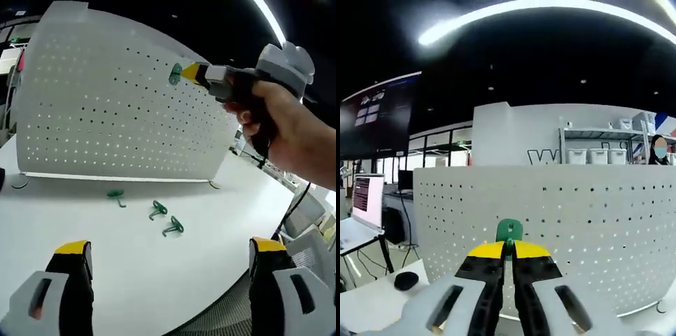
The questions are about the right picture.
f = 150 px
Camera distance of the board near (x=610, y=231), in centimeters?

Roughly 18.1 cm from the viewpoint.

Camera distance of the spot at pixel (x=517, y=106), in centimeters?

Roughly 285.5 cm from the viewpoint.

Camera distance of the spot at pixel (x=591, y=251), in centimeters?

Roughly 18.8 cm from the viewpoint.

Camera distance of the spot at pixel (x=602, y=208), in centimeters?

Roughly 19.0 cm from the viewpoint.

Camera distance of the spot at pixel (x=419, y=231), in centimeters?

Roughly 31.4 cm from the viewpoint.

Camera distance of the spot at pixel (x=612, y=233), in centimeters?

Roughly 18.0 cm from the viewpoint.

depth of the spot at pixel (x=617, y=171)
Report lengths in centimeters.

Depth: 18.6 cm.

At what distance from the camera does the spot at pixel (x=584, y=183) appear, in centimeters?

I'd say 20.3 cm.

